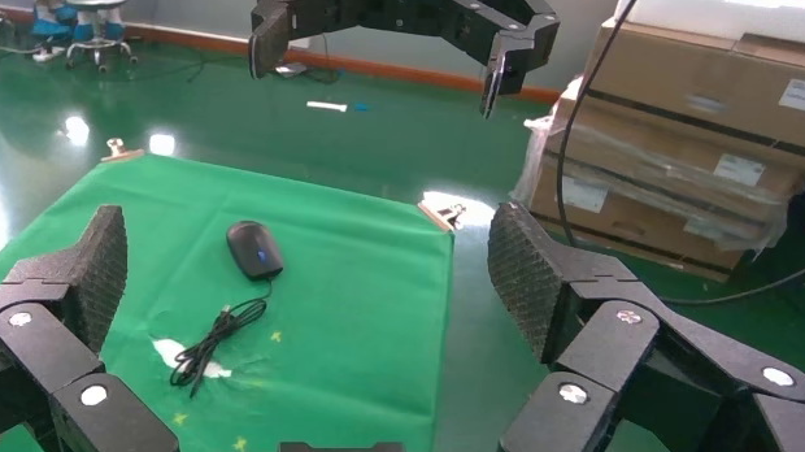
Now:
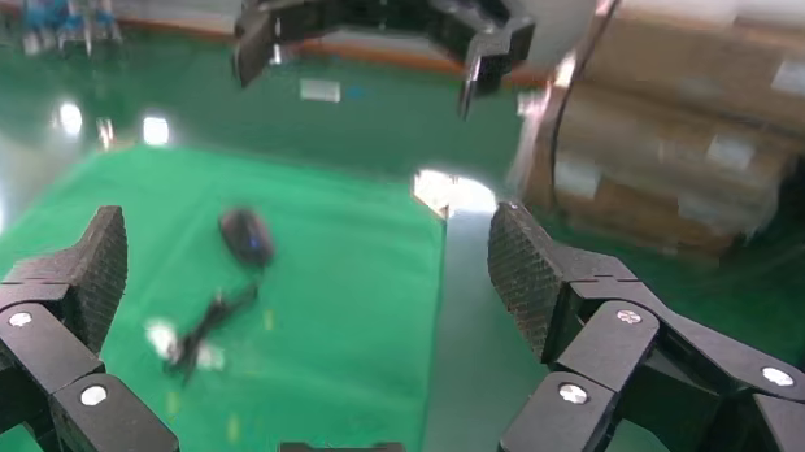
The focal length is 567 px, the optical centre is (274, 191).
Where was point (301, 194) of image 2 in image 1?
[309, 207]
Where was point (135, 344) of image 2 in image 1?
[142, 357]
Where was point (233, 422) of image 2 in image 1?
[240, 441]
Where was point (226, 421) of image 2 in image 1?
[233, 439]
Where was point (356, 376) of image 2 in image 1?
[364, 391]
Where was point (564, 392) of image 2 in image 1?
on the gripper
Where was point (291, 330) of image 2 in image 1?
[299, 344]
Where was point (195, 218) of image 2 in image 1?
[203, 231]
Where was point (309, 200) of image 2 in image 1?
[317, 214]
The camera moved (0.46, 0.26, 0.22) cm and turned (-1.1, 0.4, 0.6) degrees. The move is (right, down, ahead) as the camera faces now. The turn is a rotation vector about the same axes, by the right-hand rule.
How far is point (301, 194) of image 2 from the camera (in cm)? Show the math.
In image 1: (309, 207)
Lens distortion: small
Without the rotation = (309, 207) rotated by (1.1, -0.4, -0.6) degrees = (305, 196)
Disparity in x = 305 − 301 = 4 px, too small to triangulate
Depth ≈ 71.7 cm
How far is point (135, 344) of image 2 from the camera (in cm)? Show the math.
In image 1: (142, 357)
Lens distortion: small
Without the rotation = (142, 357) rotated by (1.1, -0.4, -0.6) degrees = (140, 347)
Disparity in x = 140 − 135 = 5 px, too small to triangulate
Depth ≈ 54.5 cm
